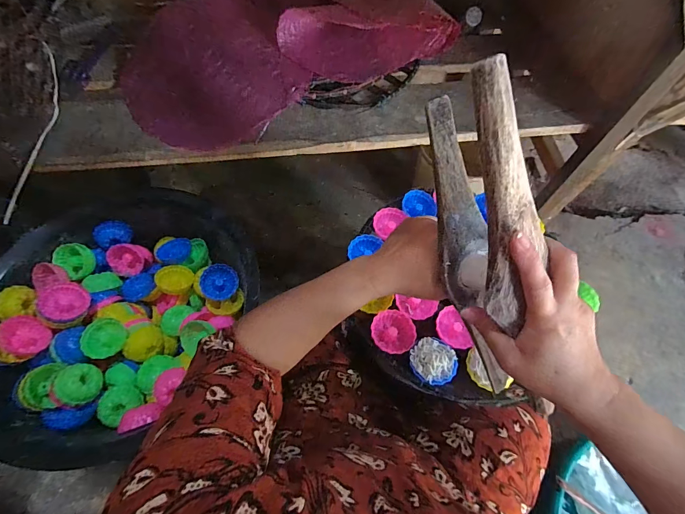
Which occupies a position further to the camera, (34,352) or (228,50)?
(228,50)

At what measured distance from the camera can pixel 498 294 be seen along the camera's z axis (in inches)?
10.08

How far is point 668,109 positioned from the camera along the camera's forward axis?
0.59 metres

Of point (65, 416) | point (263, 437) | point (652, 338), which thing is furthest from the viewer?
point (652, 338)

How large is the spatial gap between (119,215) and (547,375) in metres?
0.72

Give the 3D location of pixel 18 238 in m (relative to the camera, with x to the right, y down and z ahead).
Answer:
(-0.527, -0.031, 0.552)

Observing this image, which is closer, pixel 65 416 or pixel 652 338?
pixel 65 416

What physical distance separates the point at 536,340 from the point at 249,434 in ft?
0.76

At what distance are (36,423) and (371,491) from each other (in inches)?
18.36

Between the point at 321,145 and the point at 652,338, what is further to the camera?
the point at 652,338

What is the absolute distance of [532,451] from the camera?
1.799 feet

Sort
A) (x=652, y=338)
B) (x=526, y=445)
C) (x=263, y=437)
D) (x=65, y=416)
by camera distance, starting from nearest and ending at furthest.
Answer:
(x=263, y=437) → (x=65, y=416) → (x=526, y=445) → (x=652, y=338)

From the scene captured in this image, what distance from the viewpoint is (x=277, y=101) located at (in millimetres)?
551

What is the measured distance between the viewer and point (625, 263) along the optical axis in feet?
3.34

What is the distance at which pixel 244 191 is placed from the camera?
0.94m

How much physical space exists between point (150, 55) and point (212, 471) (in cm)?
67.7

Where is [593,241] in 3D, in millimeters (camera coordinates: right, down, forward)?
(780, -49, 1055)

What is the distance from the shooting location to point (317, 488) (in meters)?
0.26

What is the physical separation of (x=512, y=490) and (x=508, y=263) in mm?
464

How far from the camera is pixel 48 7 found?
585 millimetres

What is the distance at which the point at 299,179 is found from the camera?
3.314 feet

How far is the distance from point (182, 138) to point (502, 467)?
71.7 centimetres

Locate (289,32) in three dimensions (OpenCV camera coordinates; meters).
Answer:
(-0.093, -0.394, 0.596)
